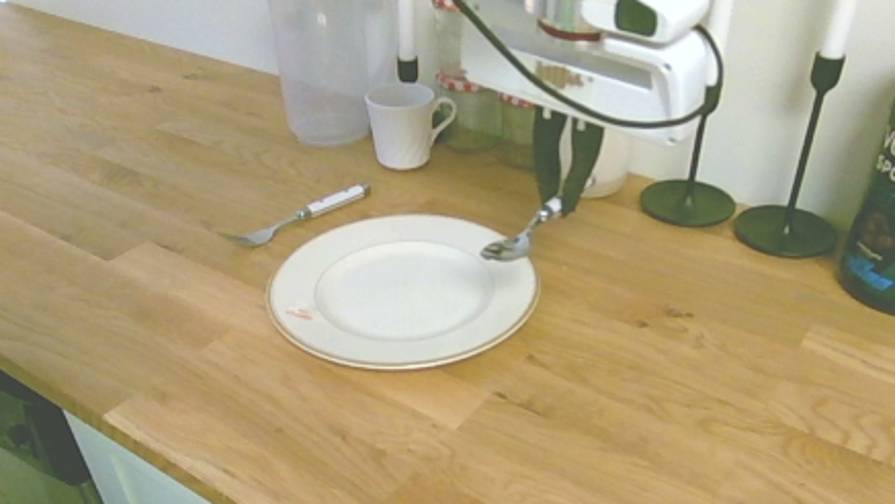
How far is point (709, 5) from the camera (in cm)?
55.0
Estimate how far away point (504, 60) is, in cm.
63.5
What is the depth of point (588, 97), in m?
0.61
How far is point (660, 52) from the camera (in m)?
0.54
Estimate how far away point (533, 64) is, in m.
0.62
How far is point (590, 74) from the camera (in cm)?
59.6
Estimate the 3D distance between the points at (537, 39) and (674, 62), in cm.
11.6
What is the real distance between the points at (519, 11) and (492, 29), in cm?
3.3
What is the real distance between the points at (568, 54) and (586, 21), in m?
0.05
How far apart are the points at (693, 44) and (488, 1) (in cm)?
16.2
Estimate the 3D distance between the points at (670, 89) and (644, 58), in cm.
2.9
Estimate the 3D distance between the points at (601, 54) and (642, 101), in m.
0.04
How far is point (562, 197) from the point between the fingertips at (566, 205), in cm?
1.1
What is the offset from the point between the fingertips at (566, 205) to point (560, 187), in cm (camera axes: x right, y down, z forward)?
-0.7, -1.2, -2.0
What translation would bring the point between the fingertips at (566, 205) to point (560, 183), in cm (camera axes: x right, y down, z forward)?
-0.8, -1.5, -2.3
